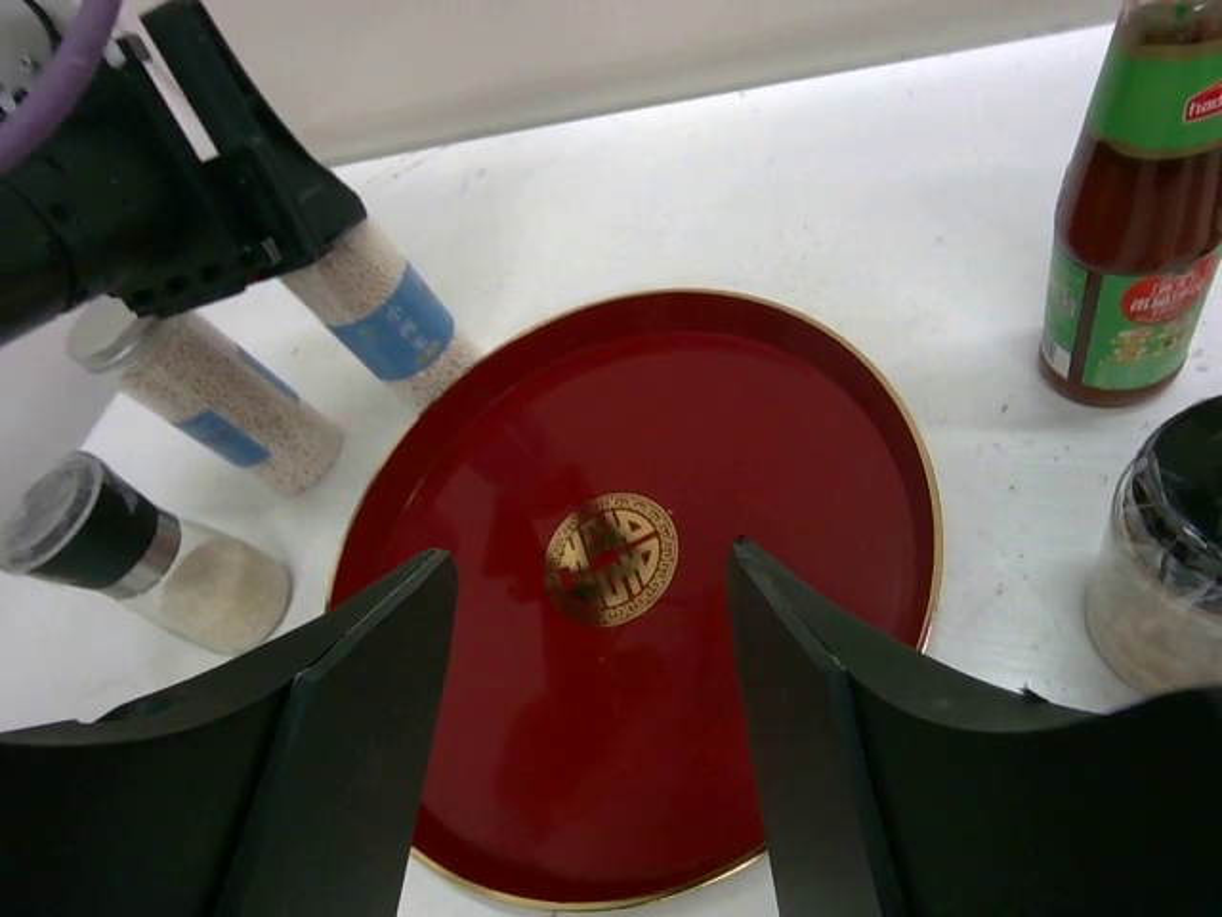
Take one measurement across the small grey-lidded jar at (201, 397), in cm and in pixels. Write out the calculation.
True span ≈ 5.7 cm
Edge pixels: (181, 429), (236, 344)
Span in pixels = √((236 − 181)² + (429 − 344)²) = 101 px
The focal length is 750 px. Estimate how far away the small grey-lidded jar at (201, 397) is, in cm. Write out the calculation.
Distance from the camera = focal length × true span / span in pixels = 750 × 5.7 / 101 = 42.3 cm
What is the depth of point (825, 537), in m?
0.330
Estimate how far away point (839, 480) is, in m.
0.341
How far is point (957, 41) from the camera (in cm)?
48.1
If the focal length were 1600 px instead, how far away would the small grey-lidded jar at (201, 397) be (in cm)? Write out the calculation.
Distance from the camera = focal length × true span / span in pixels = 1600 × 5.7 / 101 = 90.3 cm
